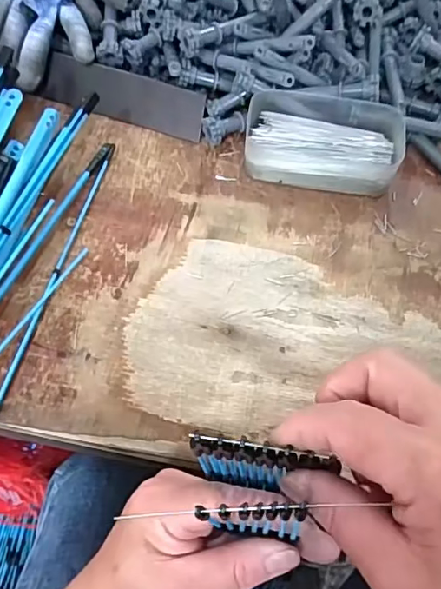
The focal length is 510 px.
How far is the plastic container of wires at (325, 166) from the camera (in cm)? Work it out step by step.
Edges: (246, 132), (405, 150)
Real size ≈ 12.4 cm
Apparent size = √((405 − 246)² + (150 − 132)²) = 160 px
Depth = focal length × real size ÷ apparent size = 510 × 12.4 ÷ 160 = 39.5 cm
